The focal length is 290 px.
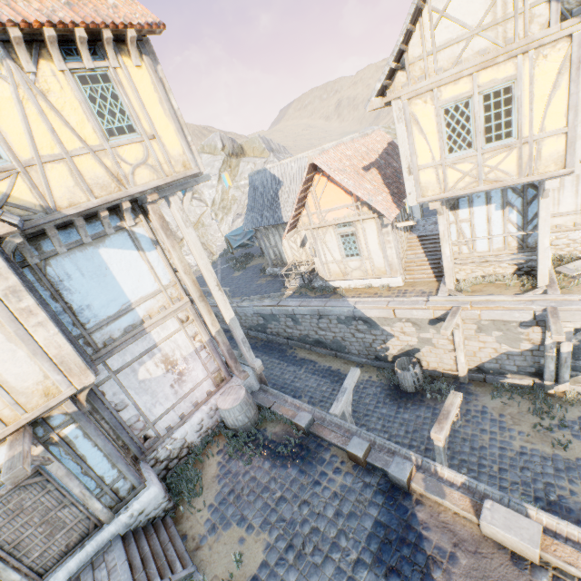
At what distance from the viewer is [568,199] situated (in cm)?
1012

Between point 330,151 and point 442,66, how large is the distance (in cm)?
523

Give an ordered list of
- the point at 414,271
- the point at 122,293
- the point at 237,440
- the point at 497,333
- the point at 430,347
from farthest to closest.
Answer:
the point at 414,271 → the point at 430,347 → the point at 497,333 → the point at 237,440 → the point at 122,293

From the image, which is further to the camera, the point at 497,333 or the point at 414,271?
the point at 414,271

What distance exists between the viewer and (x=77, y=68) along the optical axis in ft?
18.7

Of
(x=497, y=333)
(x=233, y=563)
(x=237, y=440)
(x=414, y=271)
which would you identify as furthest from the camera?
(x=414, y=271)

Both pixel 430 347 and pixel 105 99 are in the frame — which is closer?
pixel 105 99

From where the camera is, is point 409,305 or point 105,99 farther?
point 409,305

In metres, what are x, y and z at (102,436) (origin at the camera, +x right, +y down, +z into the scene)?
(-3.95, 3.06, 6.10)

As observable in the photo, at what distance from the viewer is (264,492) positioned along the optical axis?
267 inches

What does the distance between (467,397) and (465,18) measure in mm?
11287

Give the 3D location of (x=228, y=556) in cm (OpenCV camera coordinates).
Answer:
(-126, 538, 589)

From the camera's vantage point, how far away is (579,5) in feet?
19.0

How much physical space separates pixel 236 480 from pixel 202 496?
0.89m

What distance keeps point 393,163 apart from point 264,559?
52.3ft

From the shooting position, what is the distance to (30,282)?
5.29m

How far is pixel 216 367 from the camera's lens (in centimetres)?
904

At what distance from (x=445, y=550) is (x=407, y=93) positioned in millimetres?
10153

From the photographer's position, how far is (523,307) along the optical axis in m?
9.17

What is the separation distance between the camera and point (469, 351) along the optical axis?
10922 millimetres

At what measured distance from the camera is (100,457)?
242 inches

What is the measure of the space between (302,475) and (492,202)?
10.4 metres

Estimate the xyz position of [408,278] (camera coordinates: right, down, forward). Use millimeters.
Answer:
(5378, -556, 13188)
